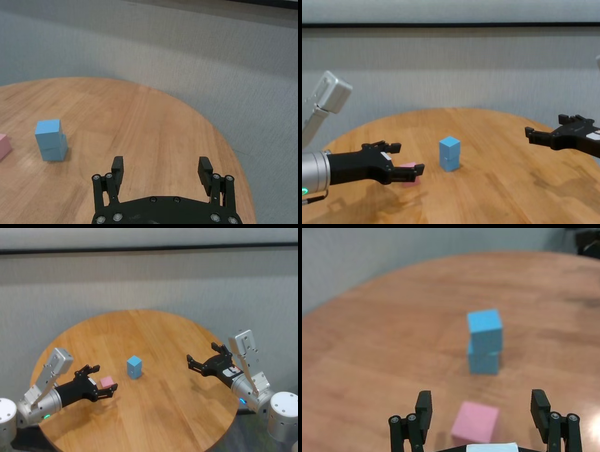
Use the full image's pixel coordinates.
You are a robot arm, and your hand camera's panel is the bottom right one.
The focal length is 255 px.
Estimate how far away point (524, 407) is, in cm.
22.9
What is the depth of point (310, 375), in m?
0.294
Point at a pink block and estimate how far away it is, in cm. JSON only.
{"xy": [475, 423], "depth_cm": 18.9}
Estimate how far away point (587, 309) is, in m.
0.329
